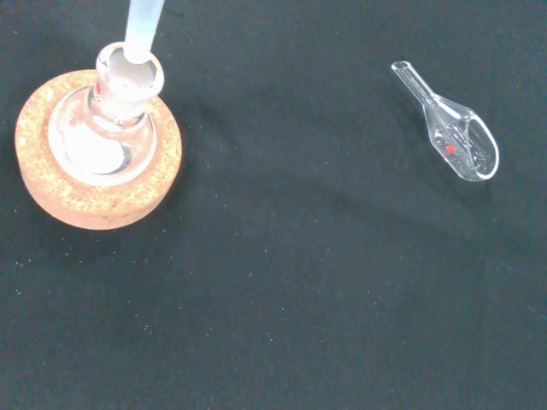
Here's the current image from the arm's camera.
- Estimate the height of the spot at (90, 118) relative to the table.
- 4.6 centimeters.
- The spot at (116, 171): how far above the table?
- 2.6 centimeters.
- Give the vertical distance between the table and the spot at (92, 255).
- 0.0 centimeters.
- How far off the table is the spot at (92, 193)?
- 2.8 centimeters.
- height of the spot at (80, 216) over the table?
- 1.9 centimeters.
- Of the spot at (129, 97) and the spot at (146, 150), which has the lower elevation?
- The spot at (146, 150).
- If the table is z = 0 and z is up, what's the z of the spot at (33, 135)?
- 2.8 centimeters.
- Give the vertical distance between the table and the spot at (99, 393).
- 0.0 centimeters.
